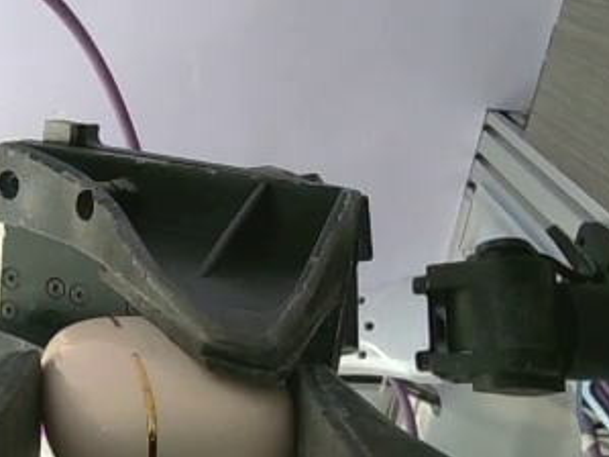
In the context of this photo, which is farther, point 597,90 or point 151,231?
point 597,90

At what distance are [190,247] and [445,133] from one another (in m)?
0.633

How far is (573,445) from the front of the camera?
2.032 ft

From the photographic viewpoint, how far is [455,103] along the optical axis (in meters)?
0.780

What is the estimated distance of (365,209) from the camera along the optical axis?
0.671ft

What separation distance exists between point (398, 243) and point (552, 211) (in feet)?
0.672

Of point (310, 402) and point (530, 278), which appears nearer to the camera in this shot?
point (310, 402)

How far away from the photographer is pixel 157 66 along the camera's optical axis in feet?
2.326

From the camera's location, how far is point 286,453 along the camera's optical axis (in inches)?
5.30

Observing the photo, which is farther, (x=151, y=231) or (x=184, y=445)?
(x=151, y=231)

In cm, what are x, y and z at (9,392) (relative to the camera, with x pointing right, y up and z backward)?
(-4.3, -2.4, -11.1)

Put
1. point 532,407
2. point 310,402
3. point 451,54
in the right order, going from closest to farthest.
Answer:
1. point 310,402
2. point 532,407
3. point 451,54

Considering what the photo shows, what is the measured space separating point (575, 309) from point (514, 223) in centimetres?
23.1

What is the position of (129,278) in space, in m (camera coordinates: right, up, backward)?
(-0.036, -0.010, -0.162)

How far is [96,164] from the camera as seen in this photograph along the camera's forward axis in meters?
0.211

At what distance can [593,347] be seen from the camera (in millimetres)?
500

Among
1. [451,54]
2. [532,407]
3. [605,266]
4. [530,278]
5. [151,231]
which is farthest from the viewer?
[451,54]

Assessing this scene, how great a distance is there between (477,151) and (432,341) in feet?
1.166

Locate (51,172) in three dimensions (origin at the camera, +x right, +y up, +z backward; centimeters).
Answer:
(-6.5, 1.4, -19.8)

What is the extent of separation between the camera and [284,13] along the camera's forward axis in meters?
0.710

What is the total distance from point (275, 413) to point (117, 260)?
5.7 cm

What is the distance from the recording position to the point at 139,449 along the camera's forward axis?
125 millimetres

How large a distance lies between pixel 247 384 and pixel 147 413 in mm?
18
